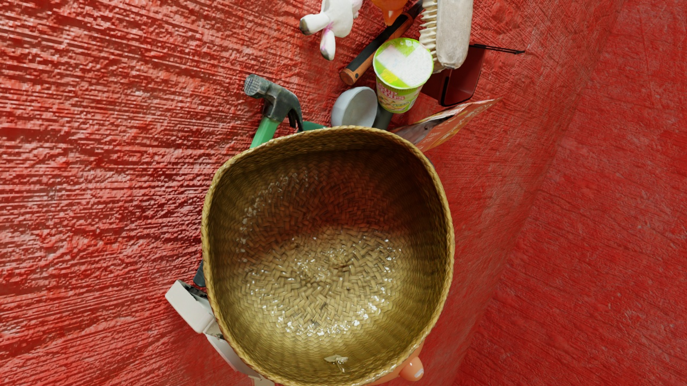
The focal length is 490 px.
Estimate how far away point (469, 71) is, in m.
0.895
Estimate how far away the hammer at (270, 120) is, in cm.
72.6
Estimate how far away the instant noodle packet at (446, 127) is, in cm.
96.5
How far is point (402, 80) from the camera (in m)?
0.797
